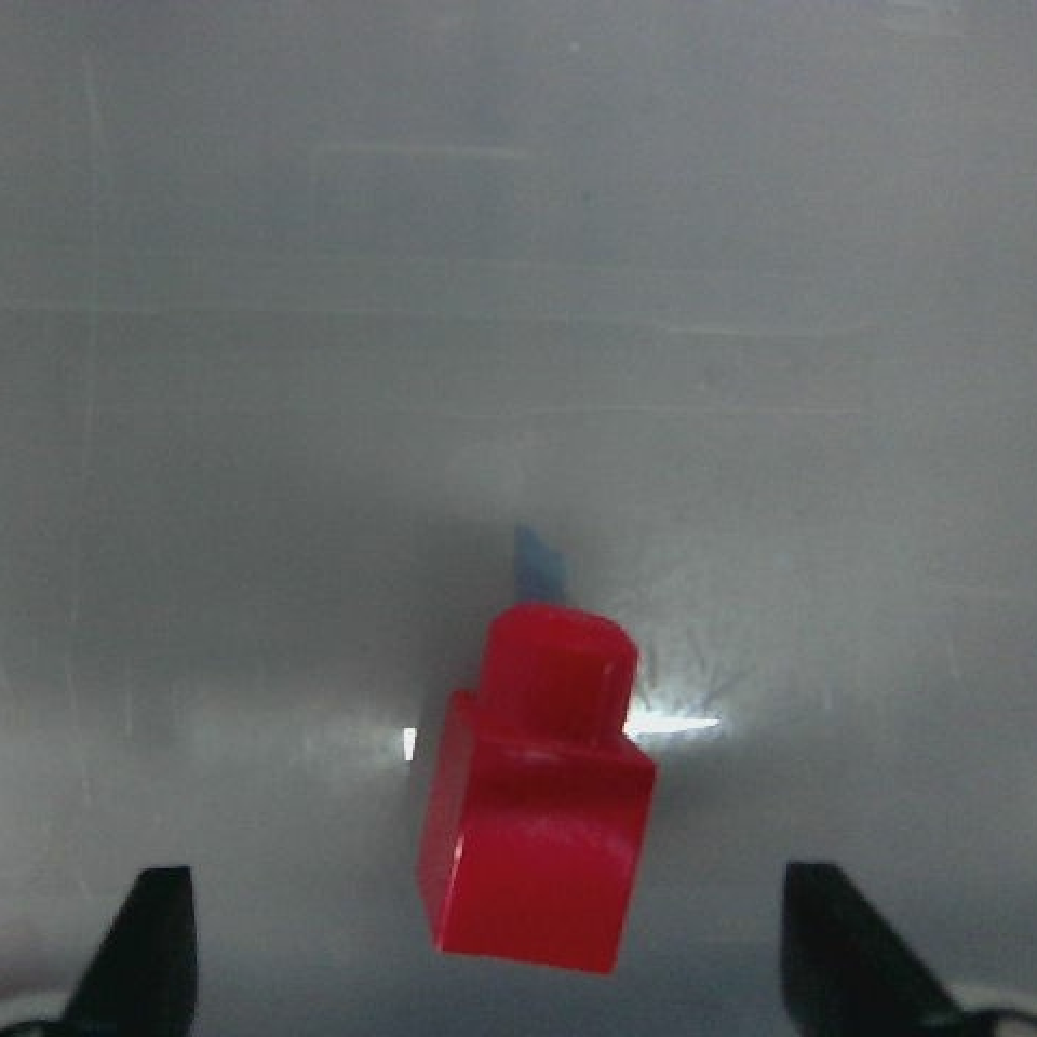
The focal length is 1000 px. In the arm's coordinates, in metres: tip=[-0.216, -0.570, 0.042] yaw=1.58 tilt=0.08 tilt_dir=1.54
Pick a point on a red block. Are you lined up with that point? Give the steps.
Red block: pixel (534, 809)
Where the gripper would land: (487, 864)
Offset right in the picture ≈ 0.008 m
Offset up in the picture ≈ 0.009 m
Picture right, in the arm's axes = (cos(yaw), sin(yaw)) = (cos(1.58), sin(1.58)) = (-0.009, 1.000)
Picture up, in the arm's axes = (-sin(yaw), cos(yaw)) = (-1.000, -0.009)
Move = offset right × picture right + offset up × picture up = 0.008 × (-0.009, 1.000) + 0.009 × (-1.000, -0.009) = (-0.009, 0.008) m
Target = tip + move = (-0.216, -0.570) + (-0.009, 0.008) = (-0.225, -0.562) m
Length of the move = √((-0.009)² + 0.008²) = 0.012 m
Lined up (within 0.02 m)? 0.012 < 0.02, so yes
